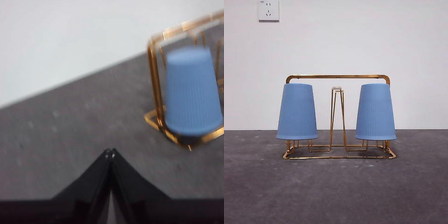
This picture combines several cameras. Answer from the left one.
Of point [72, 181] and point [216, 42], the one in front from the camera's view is point [72, 181].
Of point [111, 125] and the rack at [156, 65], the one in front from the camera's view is the rack at [156, 65].
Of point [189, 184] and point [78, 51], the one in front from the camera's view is point [189, 184].
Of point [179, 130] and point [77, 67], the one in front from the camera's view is point [179, 130].
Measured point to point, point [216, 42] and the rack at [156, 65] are 47 cm apart.
